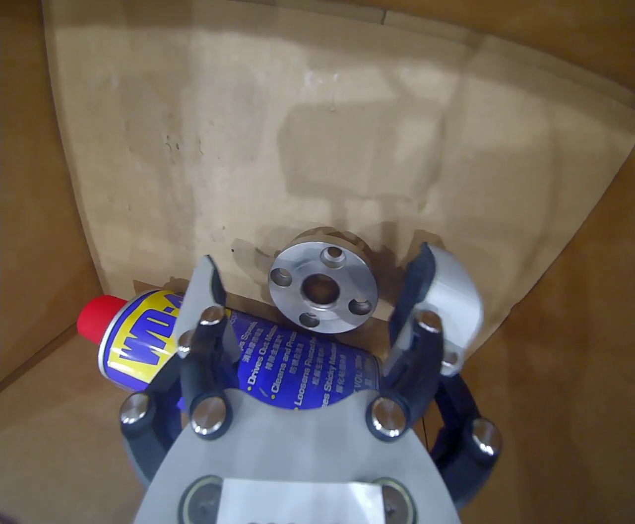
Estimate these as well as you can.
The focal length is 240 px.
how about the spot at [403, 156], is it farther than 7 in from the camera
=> No.
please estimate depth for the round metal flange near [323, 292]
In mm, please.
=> 128 mm.
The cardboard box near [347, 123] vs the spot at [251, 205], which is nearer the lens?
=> The cardboard box near [347, 123].
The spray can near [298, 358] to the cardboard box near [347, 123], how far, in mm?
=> 120 mm.
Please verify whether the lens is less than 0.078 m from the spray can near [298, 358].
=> No.
